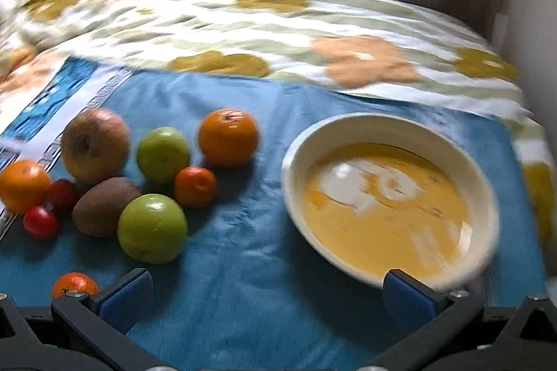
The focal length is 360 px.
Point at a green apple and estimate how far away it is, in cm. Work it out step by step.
Location: (152, 224)
Endpoints: (118, 221), (187, 235)
Size in pixels = √((187 − 118)² + (235 − 221)²) = 70 px
Actual size ≈ 5.5 cm
Distance = focal length × actual size / size in pixels = 360 × 5.5 / 70 = 28.3 cm
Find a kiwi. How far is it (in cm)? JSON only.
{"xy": [98, 211], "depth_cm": 27.9}
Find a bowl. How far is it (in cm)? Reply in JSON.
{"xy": [326, 137], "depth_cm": 35.3}
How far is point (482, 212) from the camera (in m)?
0.293
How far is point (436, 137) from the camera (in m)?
0.346
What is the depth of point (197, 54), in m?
0.882
